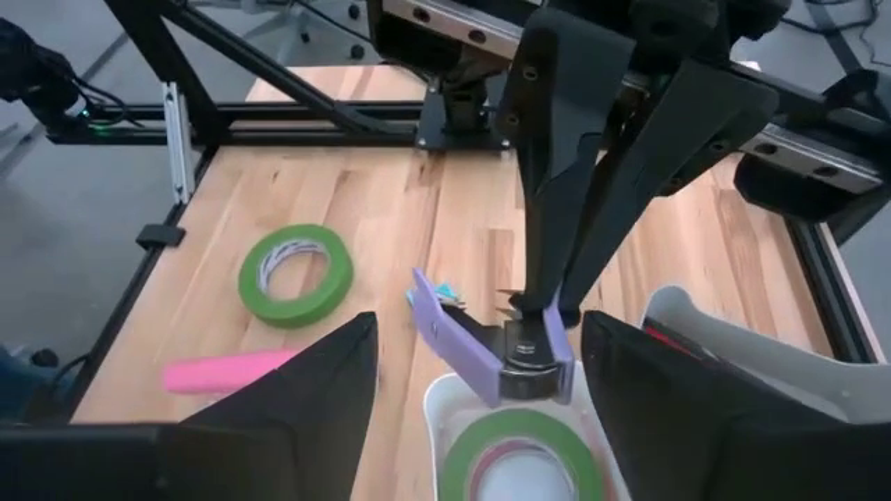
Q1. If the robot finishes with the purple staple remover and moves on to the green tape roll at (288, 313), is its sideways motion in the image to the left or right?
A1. Left.

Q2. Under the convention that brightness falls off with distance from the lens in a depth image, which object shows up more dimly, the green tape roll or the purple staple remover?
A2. The green tape roll.

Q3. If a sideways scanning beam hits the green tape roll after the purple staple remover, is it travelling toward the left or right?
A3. Left.

